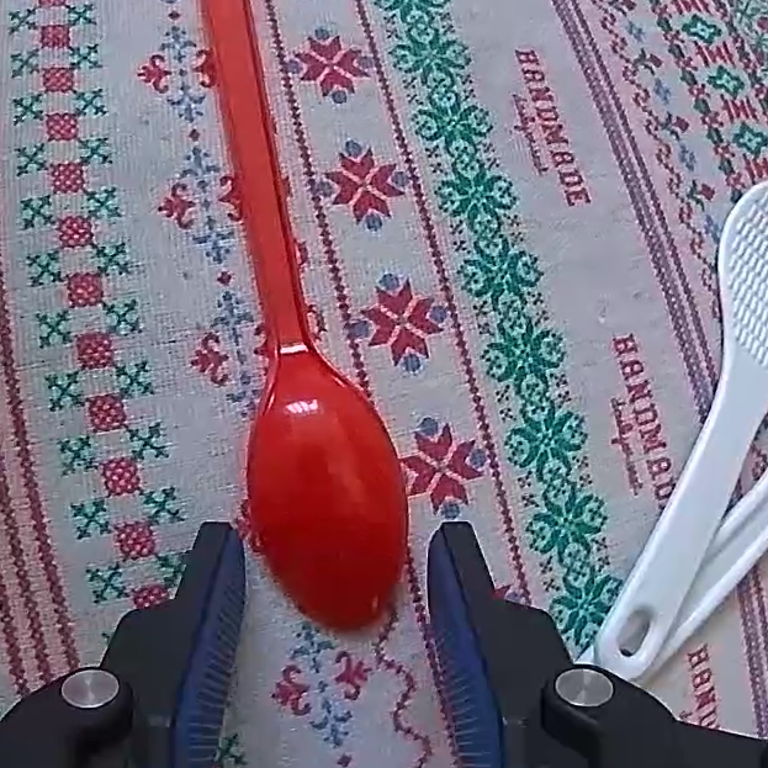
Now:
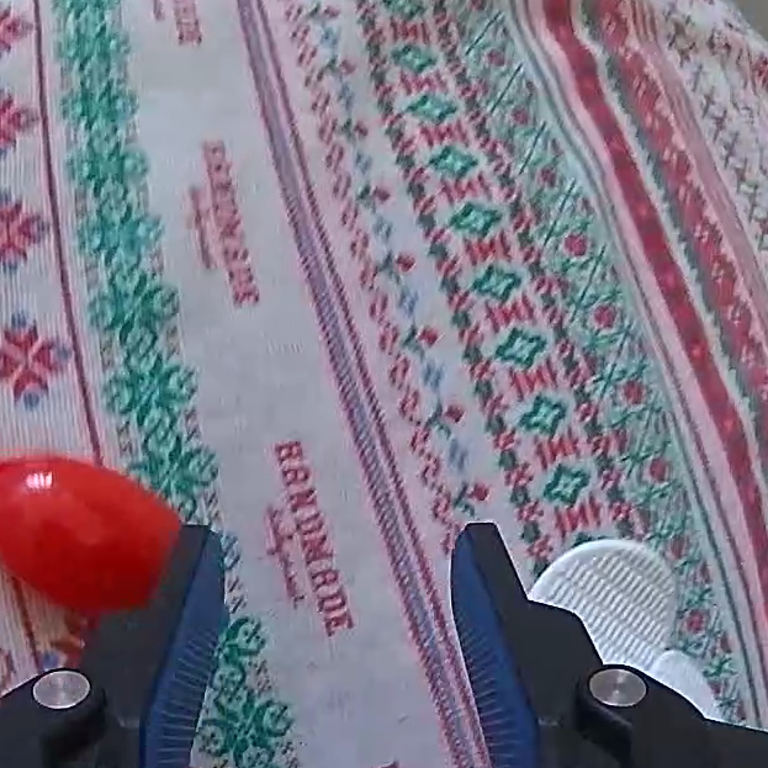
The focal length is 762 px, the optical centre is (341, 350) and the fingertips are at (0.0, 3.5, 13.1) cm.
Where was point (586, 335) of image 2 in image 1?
[753, 35]
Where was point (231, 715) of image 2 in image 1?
[489, 259]
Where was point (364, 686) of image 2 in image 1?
[601, 255]
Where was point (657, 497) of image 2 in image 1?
out of view
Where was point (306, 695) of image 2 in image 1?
[553, 252]
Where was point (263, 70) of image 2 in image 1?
out of view
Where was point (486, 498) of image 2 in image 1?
[687, 130]
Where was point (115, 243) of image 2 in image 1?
out of view
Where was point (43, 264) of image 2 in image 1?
out of view
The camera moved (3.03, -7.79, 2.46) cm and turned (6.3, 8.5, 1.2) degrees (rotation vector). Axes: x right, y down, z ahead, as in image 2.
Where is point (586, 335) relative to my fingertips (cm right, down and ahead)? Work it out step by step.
Same point in image 1: (753, 35)
Lens distortion: too large to triangulate
Depth ≈ 21.4 cm
Right of the camera ≈ 7.2 cm
Down from the camera ≈ -0.4 cm
Offset = (right, down, depth) - fingertips = (7.2, -0.4, 21.4) - (0.0, 3.5, 13.1) = (7.2, -3.9, 8.3) cm
Between the fingers? no
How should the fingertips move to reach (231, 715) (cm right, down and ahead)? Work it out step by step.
Same point in image 1: (489, 259)
Lens distortion: too large to triangulate
Depth ≈ 14.4 cm
Right of the camera ≈ -2.3 cm
Down from the camera ≈ 7.6 cm
Offset = (right, down, depth) - fingertips = (-2.3, 7.6, 14.4) - (0.0, 3.5, 13.1) = (-2.3, 4.1, 1.3) cm
Between the fingers? no
